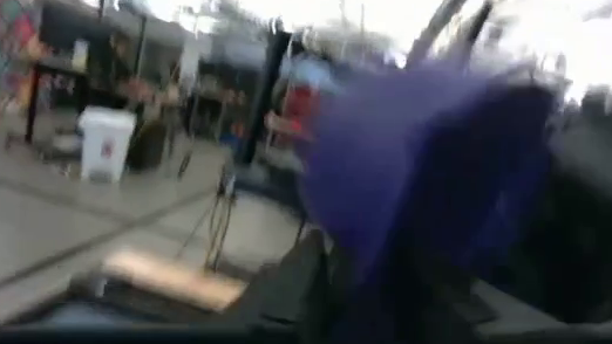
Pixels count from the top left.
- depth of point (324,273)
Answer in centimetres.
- Its depth is about 8.9 cm.
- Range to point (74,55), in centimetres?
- 399.8 cm.
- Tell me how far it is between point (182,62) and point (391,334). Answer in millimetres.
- My estimate is 5349 mm.
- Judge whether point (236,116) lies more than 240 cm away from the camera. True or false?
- true
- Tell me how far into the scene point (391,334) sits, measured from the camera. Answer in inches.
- Its depth is about 4.0 in.
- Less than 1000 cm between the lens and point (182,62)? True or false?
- true
